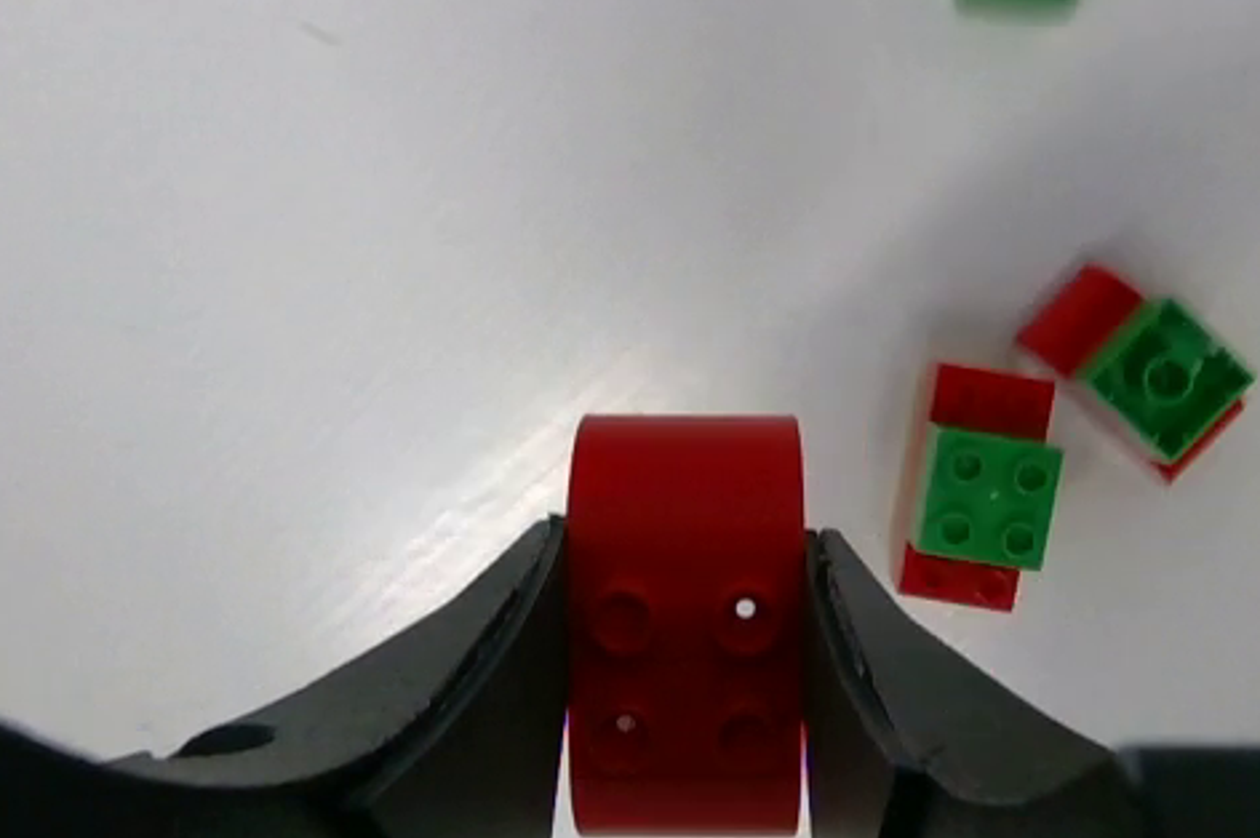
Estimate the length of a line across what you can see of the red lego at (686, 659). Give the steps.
Physical span ≈ 5.8 cm
Opposite edges: (686, 420), (686, 833)
Apparent span = 833 − 420 = 413 px
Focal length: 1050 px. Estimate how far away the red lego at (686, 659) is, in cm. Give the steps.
Depth = focal length × physical span / apparent span = 1050 × 5.8 / 413 = 14.7 cm
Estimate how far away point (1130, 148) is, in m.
0.31
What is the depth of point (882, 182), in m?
0.32
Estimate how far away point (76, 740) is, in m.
0.34
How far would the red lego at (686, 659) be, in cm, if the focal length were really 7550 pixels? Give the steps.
Depth = focal length × physical span / apparent span = 7550 × 5.8 / 413 = 106.0 cm
